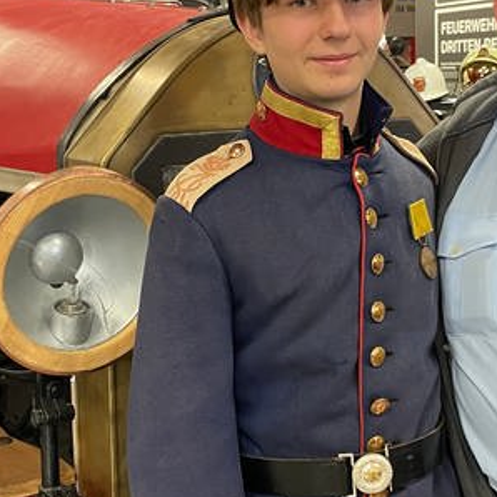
For this image, determine the depth of the black leather belt. Reply in plain English.
It's roughly 133 centimetres from the lens.
